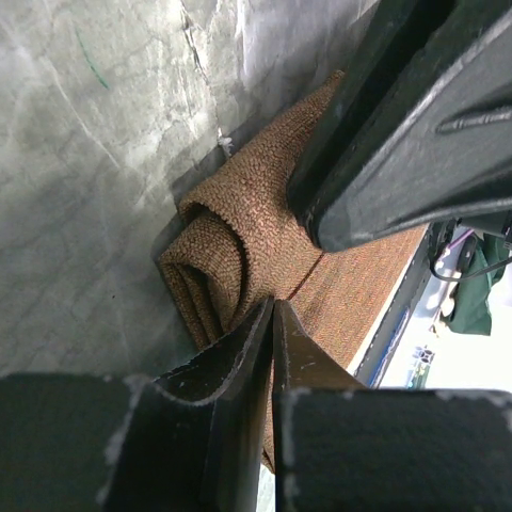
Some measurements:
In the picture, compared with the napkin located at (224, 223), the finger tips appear lower.
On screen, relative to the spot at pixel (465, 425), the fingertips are higher.
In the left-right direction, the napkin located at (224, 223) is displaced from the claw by 0.4 inches left.
